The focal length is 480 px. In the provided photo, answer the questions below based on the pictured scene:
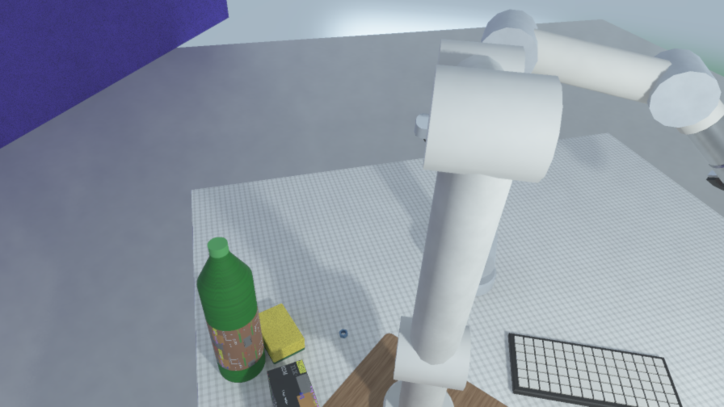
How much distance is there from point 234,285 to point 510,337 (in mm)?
564

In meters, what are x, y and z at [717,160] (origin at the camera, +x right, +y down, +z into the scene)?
(0.575, -0.070, 0.769)

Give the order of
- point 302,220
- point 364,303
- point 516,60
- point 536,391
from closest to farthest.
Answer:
1. point 516,60
2. point 536,391
3. point 364,303
4. point 302,220

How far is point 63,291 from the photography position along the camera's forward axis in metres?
2.215

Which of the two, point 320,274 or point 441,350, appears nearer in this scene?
point 441,350

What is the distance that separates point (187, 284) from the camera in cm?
227.6

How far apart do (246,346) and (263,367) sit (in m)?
0.102

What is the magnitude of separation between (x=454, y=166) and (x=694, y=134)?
577 mm

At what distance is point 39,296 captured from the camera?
2.188 m

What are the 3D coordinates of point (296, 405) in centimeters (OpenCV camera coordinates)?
(-10.5, 32.4, 76.1)

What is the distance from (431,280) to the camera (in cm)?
55.2

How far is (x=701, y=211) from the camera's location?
1337 millimetres

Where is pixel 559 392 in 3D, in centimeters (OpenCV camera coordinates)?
(36.1, 34.6, 86.8)

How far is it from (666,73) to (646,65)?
3.0cm

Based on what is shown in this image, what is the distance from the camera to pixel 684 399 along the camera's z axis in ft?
2.898

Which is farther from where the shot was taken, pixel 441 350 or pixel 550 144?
pixel 441 350

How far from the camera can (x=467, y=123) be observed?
0.382 m

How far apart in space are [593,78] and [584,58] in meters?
0.035

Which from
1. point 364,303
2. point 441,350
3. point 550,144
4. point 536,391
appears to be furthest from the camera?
point 364,303

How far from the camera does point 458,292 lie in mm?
547

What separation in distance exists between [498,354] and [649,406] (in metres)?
0.268

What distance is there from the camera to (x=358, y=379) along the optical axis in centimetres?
89.0

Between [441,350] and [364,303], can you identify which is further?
[364,303]
